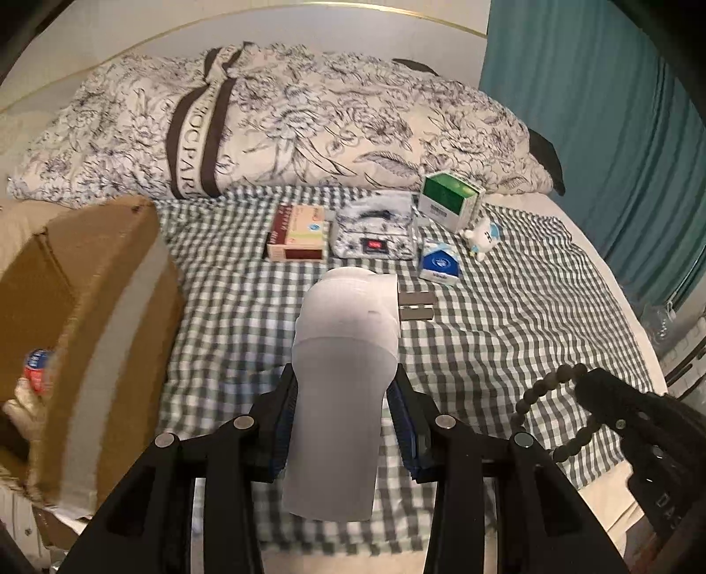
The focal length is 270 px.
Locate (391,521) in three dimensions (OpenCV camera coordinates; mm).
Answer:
(37, 167, 156)

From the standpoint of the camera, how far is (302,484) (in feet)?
0.256

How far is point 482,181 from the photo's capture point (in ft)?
1.722

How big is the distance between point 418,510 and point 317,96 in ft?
2.182

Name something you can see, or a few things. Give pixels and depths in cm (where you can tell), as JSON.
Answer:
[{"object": "checked bedspread", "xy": [508, 336], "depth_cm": 28.8}, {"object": "cardboard box", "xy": [84, 283]}, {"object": "floral pillow", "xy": [265, 124], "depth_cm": 43.1}]

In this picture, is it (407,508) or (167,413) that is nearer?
(407,508)

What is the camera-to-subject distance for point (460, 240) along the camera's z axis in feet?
1.377

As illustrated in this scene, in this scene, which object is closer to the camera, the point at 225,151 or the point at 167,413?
the point at 167,413

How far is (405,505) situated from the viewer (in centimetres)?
16.6

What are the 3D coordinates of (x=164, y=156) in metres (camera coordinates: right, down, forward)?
(-0.357, -0.291, 0.399)

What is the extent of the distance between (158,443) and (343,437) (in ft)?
0.202

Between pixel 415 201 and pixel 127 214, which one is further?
pixel 415 201

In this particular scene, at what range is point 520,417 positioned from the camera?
0.728 ft

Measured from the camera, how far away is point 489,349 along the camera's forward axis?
0.905 feet

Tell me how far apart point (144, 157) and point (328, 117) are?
0.389m

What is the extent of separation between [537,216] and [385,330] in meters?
0.603

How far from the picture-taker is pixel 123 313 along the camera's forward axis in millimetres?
156

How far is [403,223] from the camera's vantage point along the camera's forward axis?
371 millimetres
